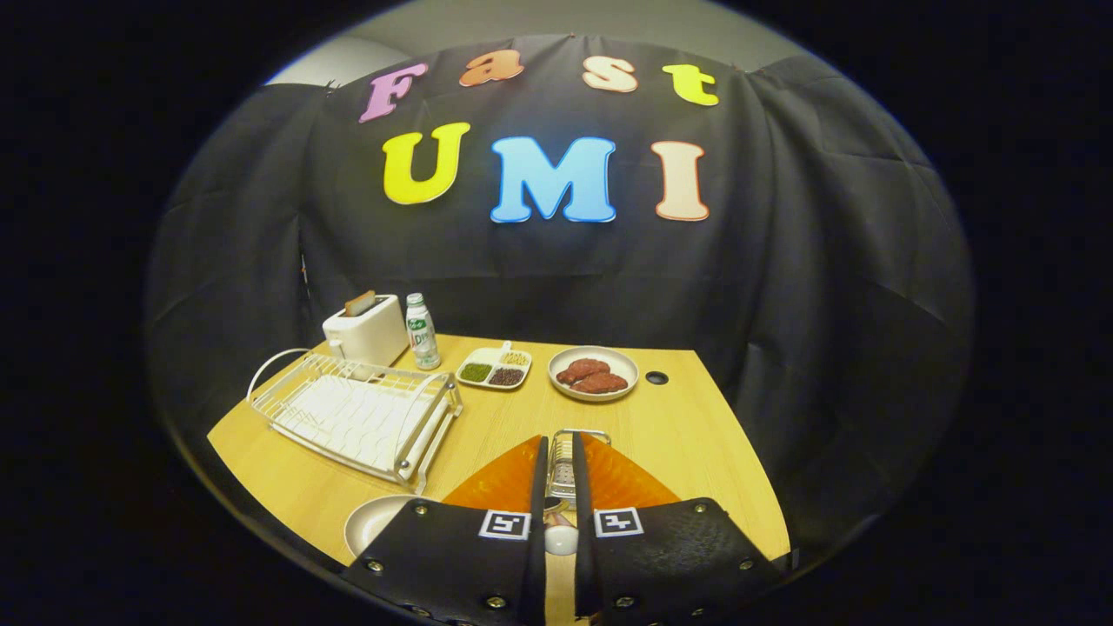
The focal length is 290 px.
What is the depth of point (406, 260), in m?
0.78
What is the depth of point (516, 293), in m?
0.83
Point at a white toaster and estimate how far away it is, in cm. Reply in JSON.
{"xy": [369, 337], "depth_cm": 52.4}
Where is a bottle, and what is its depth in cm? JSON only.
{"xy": [419, 320], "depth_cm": 57.0}
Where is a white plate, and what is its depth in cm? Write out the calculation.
Position in the image: (612, 357)
Edges: (549, 373), (638, 373)
Apparent size = 638 - 549 = 89 px
Physical size ≈ 19.8 cm
Depth = focal length · physical size / apparent size = 290 · 19.8 / 89 = 64.5 cm
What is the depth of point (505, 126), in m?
0.62
